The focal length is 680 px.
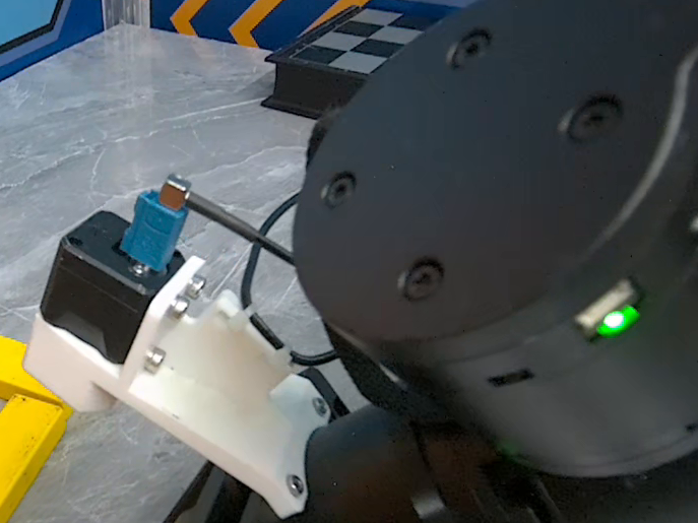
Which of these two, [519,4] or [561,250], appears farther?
[519,4]

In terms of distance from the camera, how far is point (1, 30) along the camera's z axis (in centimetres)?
69.9

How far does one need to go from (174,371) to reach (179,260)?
0.101 feet

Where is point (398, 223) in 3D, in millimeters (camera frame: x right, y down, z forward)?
(6, -5, 122)

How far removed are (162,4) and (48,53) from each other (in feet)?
0.49

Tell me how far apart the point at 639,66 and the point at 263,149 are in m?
0.49

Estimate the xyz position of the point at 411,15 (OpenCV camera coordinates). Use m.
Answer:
(0.044, -0.210, 0.739)

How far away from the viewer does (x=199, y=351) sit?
0.617 ft

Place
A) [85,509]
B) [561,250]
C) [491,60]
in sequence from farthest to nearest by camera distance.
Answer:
[85,509] → [491,60] → [561,250]

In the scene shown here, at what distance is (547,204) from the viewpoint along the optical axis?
108 mm

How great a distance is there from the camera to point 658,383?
4.67 inches

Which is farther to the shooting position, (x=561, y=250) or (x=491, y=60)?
(x=491, y=60)

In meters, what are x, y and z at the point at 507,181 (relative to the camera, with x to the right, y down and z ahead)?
(0.020, -0.010, 0.114)

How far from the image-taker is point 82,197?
1.641 ft

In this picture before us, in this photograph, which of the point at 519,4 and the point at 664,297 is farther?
the point at 519,4

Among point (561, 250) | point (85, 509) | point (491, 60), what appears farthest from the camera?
point (85, 509)

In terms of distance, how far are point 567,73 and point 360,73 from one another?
51.4 cm

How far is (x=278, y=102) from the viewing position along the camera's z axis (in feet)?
2.13

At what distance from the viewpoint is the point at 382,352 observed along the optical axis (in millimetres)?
115

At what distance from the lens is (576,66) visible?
11.8 cm

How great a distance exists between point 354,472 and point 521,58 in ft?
0.34

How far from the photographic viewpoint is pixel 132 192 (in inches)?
20.25
